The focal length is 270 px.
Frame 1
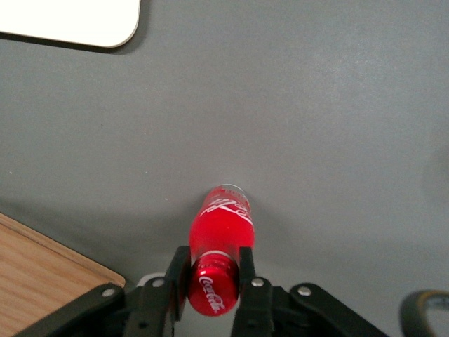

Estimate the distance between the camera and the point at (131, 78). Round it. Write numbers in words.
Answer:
Twelve inches
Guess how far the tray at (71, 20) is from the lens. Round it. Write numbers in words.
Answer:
Twelve inches
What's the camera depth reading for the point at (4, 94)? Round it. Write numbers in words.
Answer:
Twelve inches
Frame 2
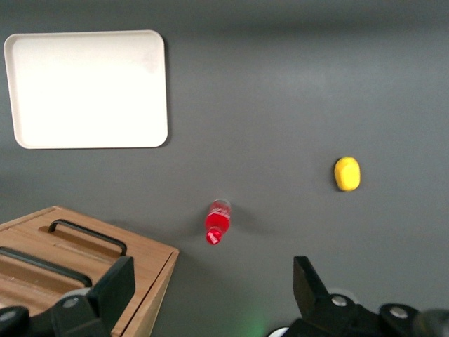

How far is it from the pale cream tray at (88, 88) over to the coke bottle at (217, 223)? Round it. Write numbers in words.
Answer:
Eighteen inches
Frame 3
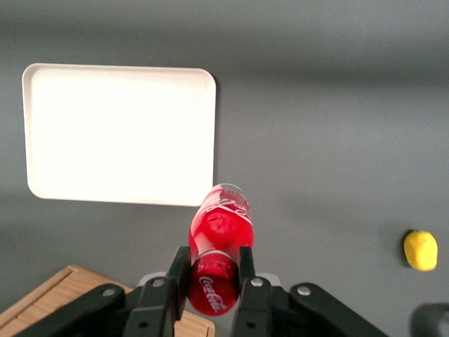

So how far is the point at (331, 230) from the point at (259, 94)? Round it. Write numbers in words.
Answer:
Twelve inches
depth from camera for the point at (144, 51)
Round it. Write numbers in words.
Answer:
Twenty inches
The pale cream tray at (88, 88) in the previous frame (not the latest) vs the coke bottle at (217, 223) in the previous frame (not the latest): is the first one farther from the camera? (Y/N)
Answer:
Y
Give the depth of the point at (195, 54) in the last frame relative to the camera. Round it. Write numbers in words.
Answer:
Twenty inches
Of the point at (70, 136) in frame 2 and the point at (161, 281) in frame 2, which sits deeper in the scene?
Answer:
The point at (70, 136) in frame 2
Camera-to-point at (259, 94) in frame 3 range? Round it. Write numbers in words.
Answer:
Twenty-one inches
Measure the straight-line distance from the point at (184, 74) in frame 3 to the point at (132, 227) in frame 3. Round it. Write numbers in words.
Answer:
Thirteen inches
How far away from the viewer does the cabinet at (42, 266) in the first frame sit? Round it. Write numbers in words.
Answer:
Eleven inches
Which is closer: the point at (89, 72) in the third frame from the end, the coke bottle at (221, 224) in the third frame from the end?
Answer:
The coke bottle at (221, 224) in the third frame from the end
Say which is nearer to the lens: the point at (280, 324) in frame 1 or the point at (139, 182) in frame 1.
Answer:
The point at (280, 324) in frame 1
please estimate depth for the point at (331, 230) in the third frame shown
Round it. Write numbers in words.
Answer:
Twenty-two inches
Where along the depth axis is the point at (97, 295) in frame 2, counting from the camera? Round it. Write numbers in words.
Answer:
Four inches
